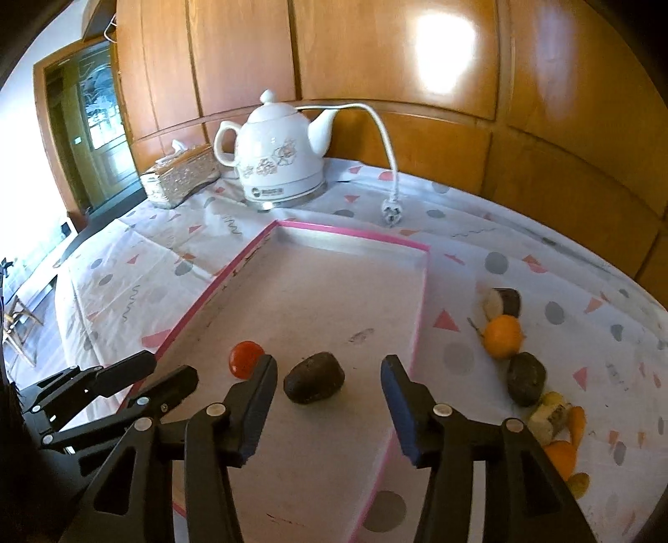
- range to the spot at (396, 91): 32 centimeters
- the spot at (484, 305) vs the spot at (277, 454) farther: the spot at (484, 305)
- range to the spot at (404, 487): 13 centimeters
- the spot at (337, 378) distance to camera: 17 centimeters
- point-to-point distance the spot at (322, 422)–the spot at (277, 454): 4 centimeters
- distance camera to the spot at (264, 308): 24 centimeters
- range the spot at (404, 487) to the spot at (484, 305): 19 centimeters
